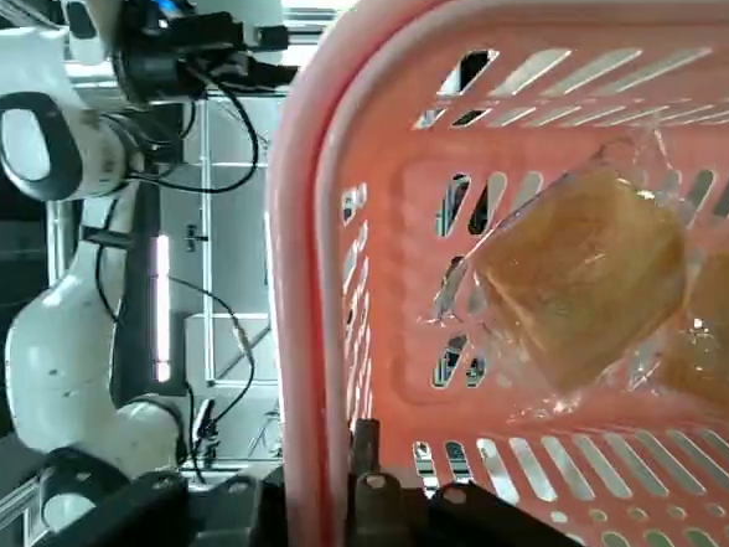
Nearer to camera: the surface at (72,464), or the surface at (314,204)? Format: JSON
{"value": "surface at (314,204)"}

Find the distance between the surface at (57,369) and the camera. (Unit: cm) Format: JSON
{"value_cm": 56.2}

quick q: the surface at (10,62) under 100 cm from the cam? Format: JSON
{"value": true}

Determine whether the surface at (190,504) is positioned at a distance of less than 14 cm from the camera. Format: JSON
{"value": true}

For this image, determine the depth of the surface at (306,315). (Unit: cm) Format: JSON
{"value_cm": 9.3}

